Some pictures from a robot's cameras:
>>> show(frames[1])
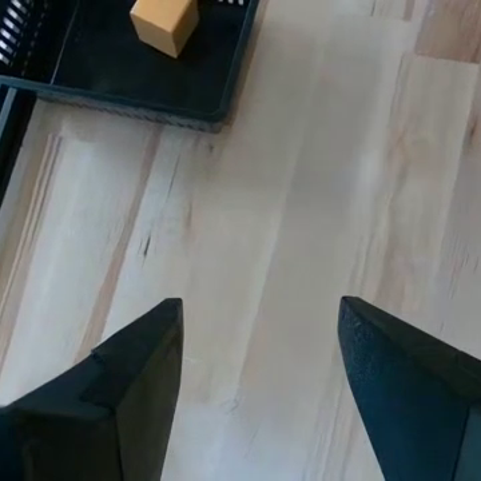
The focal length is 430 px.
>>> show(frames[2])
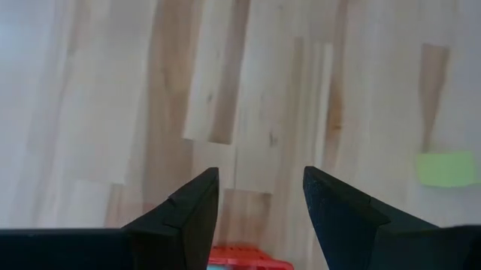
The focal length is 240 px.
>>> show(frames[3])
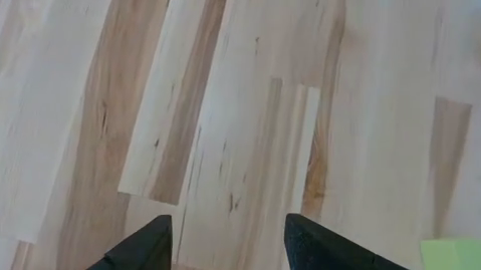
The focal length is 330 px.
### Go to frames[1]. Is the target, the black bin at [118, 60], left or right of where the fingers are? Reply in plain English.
The side of the gripper that the black bin at [118, 60] is on is the left.

